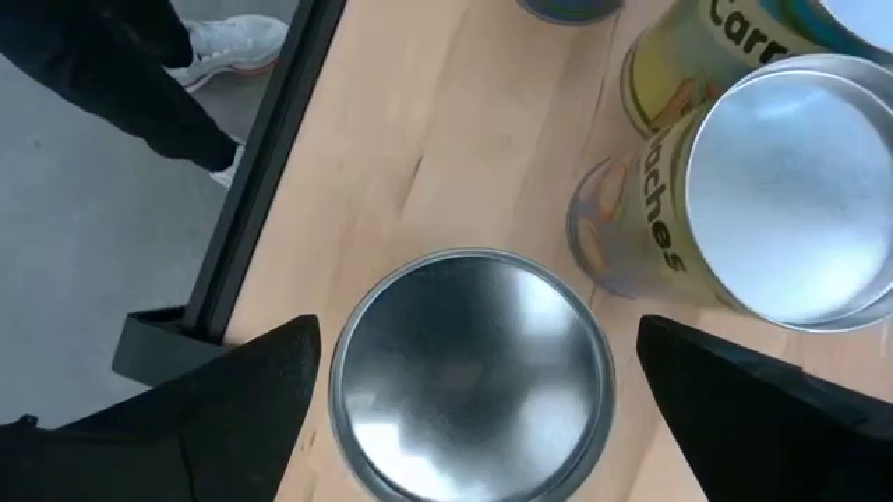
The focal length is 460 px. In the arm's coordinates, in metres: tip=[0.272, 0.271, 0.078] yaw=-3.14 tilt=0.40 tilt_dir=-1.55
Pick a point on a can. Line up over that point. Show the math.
Can: at (472, 375)
Going straight down, the gripper lands at: (487, 330)
Error right in the picture ≈ -0.004 m
Error up in the picture ≈ -0.012 m
Picture right, in the arm's axes = (cos(yaw), sin(yaw)) = (cos(-3.14), sin(-3.14)) = (-1.000, -0.002)
Picture up, in the arm's axes = (-sin(yaw), cos(yaw)) = (0.002, -1.000)
Move = error right × picture right + error up × picture up = -0.004 × (-1.000, -0.002) + (-0.012) × (0.002, -1.000) = (0.004, 0.012) m
New position = tip + move = (0.272, 0.271) + (0.004, 0.012) = (0.276, 0.283) m
Length of the move = √(0.004² + 0.012²) = 0.013 m
Already lined up (within 0.02 m)? 0.013 < 0.02, so yes
